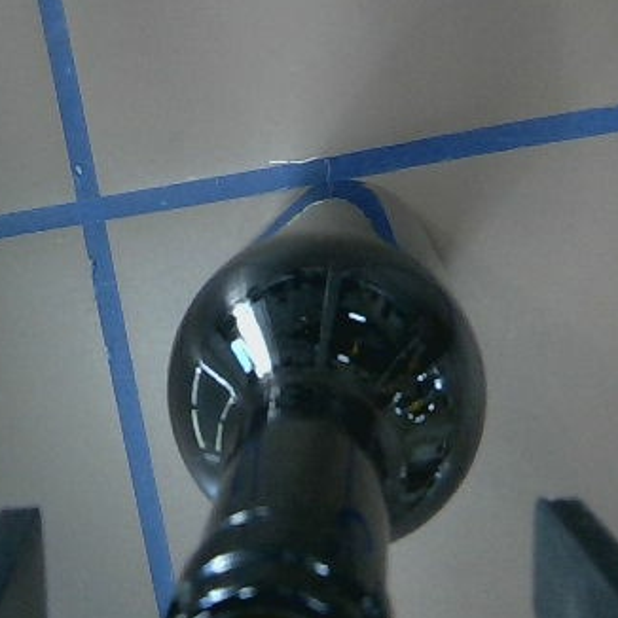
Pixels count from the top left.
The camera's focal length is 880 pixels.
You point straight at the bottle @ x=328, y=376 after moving 0.9 cm to the right and 2.5 cm up.
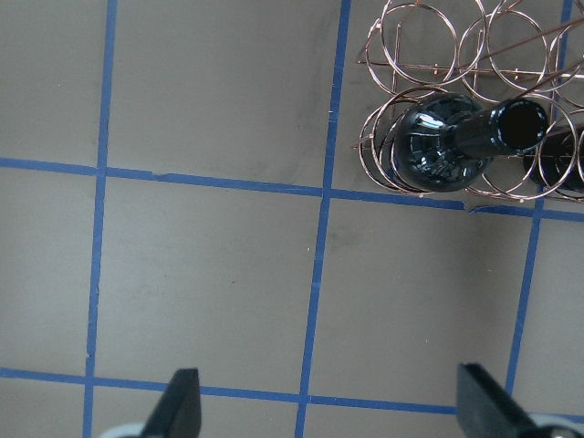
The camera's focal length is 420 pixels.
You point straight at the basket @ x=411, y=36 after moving 11.1 cm to the right and 22.5 cm up.
